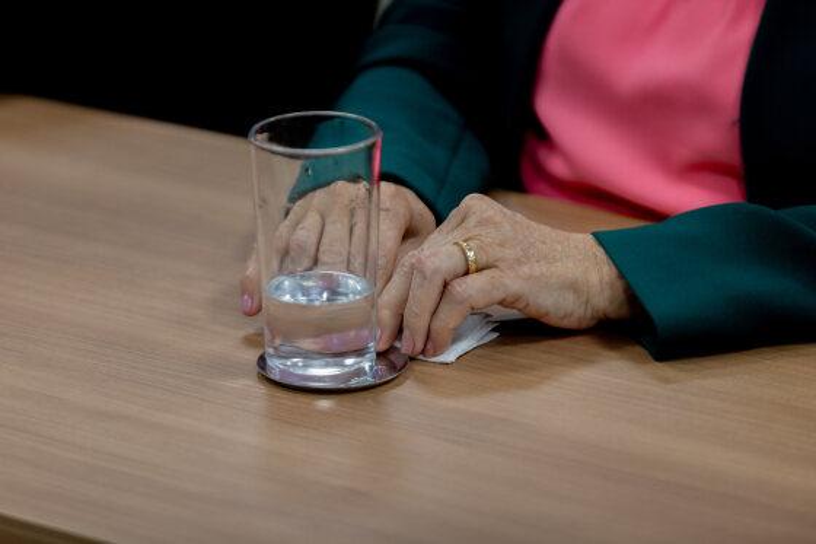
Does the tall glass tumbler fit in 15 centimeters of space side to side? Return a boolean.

true

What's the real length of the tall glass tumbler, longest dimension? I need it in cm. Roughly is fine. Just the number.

15

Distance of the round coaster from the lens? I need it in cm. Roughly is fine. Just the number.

112

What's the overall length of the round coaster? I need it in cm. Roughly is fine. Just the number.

8

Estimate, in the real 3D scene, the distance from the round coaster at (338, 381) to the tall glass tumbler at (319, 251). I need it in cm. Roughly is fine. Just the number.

7

